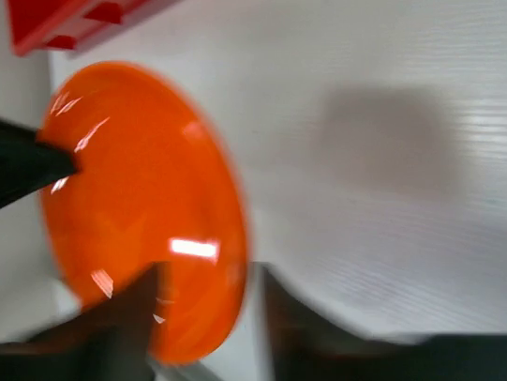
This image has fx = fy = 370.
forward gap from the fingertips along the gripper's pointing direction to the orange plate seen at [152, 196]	4.6cm
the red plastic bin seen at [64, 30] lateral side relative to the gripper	Left
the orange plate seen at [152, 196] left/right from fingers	Left 3.0cm
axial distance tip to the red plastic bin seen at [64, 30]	39.3cm
